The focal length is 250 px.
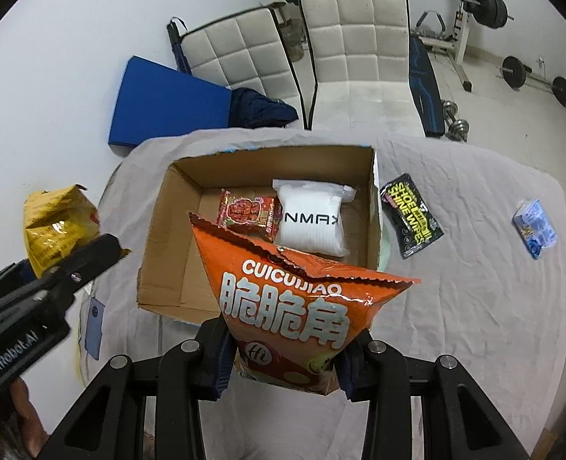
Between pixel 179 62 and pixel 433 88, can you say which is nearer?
pixel 179 62

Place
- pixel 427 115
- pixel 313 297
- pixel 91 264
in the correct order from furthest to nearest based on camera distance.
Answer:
pixel 427 115, pixel 91 264, pixel 313 297

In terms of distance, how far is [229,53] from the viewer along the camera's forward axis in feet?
2.364

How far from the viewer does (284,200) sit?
35.2 centimetres

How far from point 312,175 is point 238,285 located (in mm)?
326

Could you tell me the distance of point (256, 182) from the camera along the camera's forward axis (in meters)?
0.425

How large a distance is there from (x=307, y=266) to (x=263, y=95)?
96.2cm

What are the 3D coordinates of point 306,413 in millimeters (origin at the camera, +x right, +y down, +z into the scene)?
(36, 277, 297)

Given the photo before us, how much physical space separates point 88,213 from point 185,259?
13.36 inches

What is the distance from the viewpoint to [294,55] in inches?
65.32

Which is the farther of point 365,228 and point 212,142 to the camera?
point 212,142

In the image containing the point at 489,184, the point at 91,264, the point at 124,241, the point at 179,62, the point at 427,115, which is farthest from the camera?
the point at 427,115

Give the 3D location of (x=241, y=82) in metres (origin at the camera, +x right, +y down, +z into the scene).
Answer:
(-0.163, -0.585, 0.841)

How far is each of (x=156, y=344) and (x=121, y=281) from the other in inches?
6.50

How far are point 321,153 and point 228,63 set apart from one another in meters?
0.724

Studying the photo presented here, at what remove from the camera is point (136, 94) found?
545 mm

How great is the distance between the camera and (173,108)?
0.654m

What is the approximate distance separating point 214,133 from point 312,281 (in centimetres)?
53.4

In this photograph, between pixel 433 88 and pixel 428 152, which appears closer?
pixel 428 152

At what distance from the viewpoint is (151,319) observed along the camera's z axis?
1.347ft

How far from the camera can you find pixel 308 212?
0.336 metres

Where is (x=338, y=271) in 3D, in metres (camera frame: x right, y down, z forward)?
(0.017, 0.013, 0.074)

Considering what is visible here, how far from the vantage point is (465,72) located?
3.851 ft
